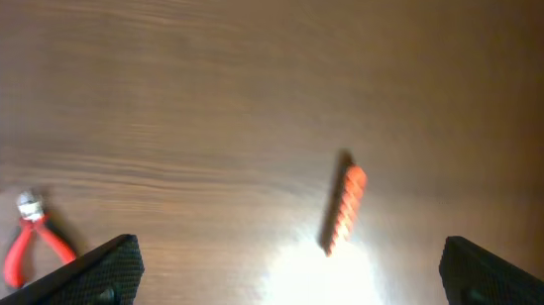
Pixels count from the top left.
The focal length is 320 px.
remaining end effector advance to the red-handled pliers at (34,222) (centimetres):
18.8
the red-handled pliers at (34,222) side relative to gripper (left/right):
left
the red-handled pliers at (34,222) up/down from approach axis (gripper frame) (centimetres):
15.0 down
